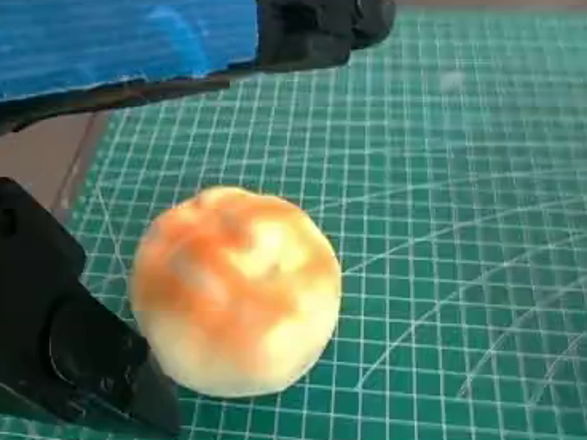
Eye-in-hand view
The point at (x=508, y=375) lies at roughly 234 mm from the camera.
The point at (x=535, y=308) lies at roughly 249 mm from the camera.
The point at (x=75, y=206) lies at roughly 284 mm from the camera.
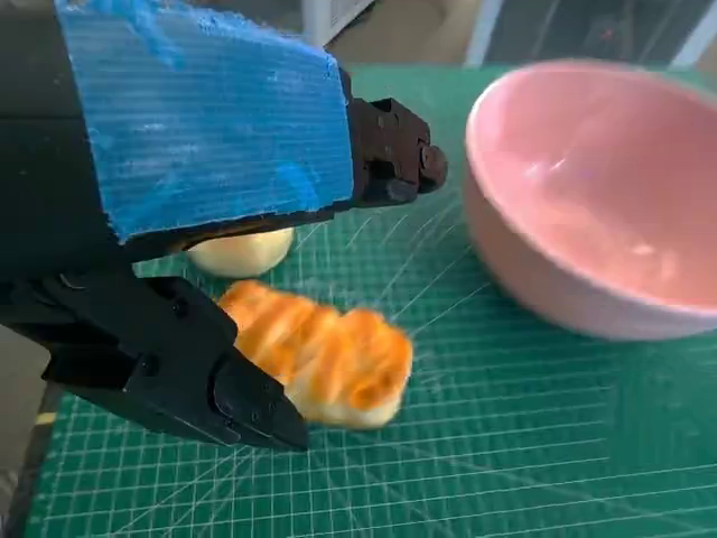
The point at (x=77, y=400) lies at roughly 241 mm from the camera.
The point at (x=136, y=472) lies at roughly 222 mm from the camera.
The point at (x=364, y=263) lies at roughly 307 mm from the camera.
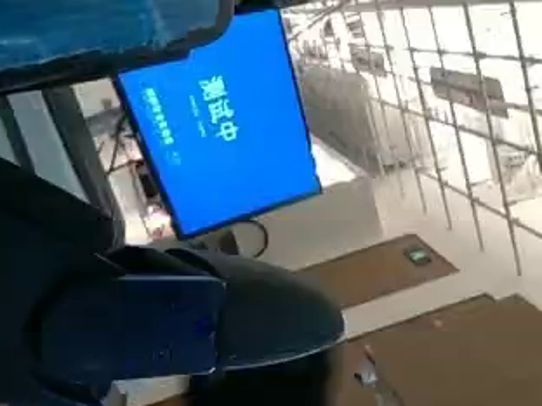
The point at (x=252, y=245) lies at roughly 4888 mm from the camera.
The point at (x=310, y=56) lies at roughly 5720 mm from the camera.
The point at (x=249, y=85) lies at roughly 1395 mm from the camera.
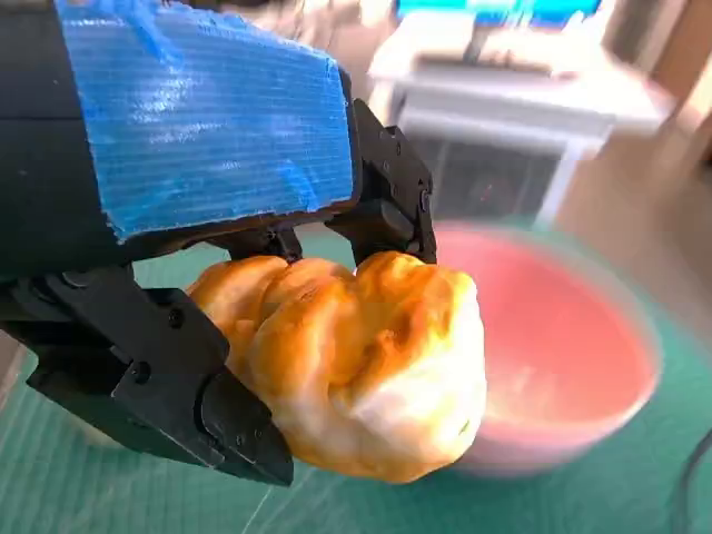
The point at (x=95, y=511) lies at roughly 256 mm from the camera.
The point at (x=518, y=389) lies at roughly 344 mm from the camera.
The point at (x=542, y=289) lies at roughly 348 mm from the camera.
